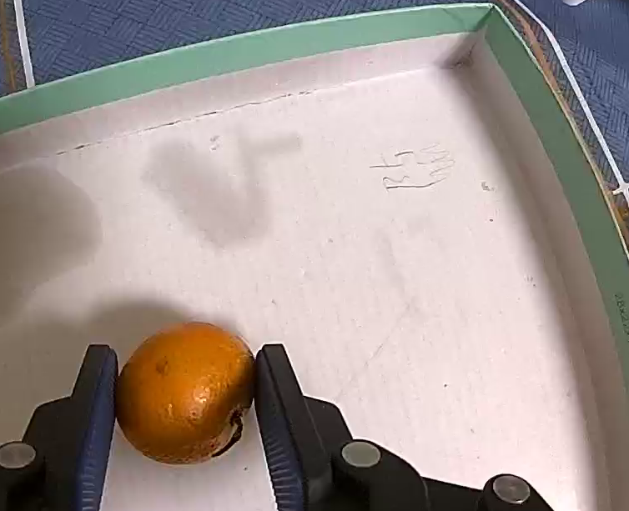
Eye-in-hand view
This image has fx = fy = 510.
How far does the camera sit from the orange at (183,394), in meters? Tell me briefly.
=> Depth: 0.10m.
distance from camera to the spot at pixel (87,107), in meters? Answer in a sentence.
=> That's 0.14m.
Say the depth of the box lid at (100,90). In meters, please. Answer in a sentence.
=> The camera is 0.13m from the box lid at (100,90).
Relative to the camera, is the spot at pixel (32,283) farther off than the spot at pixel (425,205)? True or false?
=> false
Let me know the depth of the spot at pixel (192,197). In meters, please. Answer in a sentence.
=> The camera is 0.15m from the spot at pixel (192,197).
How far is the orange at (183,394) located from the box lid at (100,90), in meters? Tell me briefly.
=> Straight line: 0.09m.
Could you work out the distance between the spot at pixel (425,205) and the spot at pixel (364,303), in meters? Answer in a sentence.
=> I'd say 0.04m.
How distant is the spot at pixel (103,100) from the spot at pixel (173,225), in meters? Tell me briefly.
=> Close to 0.04m.
